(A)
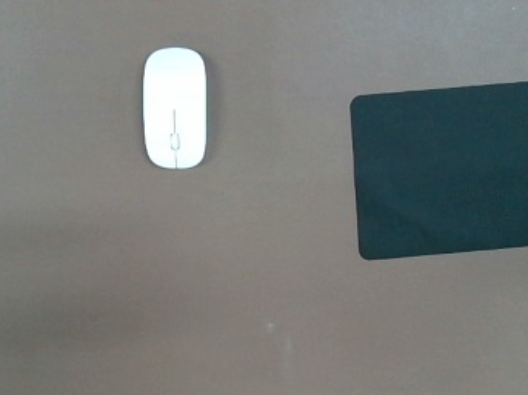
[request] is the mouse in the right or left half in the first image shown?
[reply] left
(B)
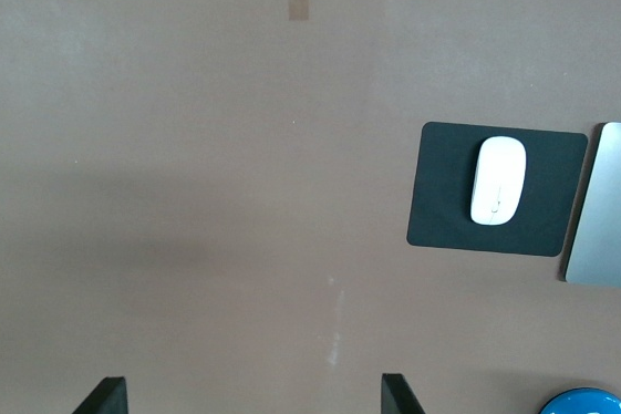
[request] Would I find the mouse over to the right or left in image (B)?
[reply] right
